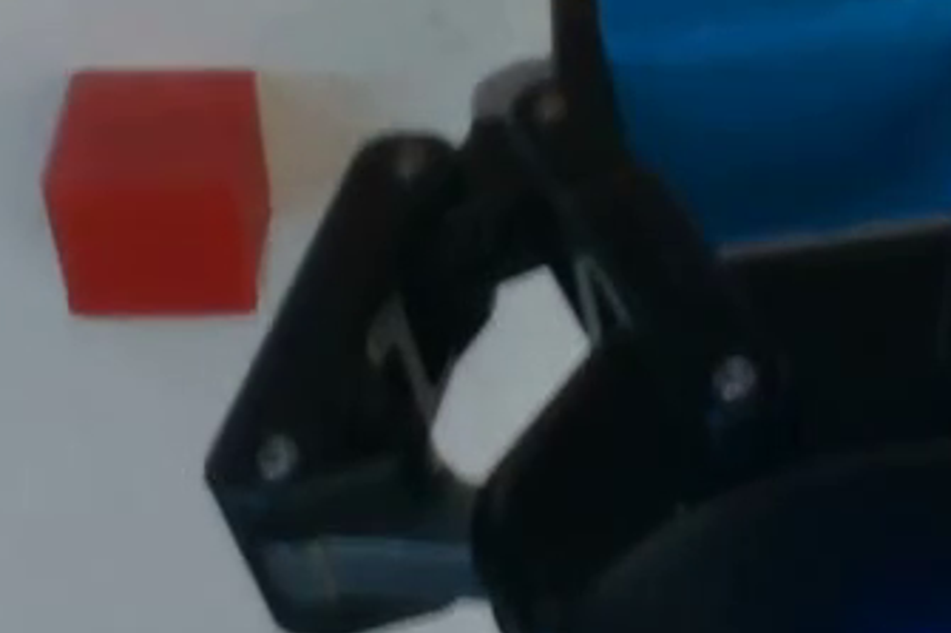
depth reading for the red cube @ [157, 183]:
43.6 cm
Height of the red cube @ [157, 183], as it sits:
5.4 cm
